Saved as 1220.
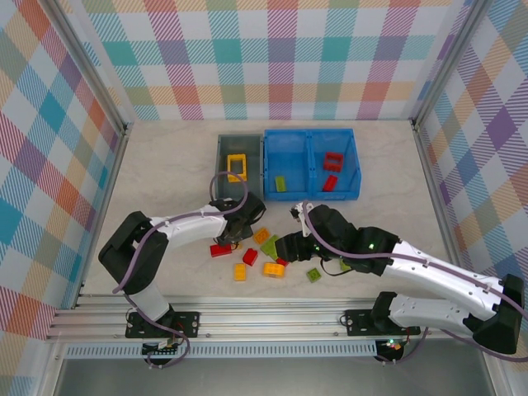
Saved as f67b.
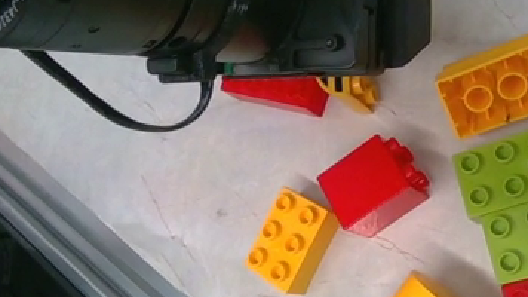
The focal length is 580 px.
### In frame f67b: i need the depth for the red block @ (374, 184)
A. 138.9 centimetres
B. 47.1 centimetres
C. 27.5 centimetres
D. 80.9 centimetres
C

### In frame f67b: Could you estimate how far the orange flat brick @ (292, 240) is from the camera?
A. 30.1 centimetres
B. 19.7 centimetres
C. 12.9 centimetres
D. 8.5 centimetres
A

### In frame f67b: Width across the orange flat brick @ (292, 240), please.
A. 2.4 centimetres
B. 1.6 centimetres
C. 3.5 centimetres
C

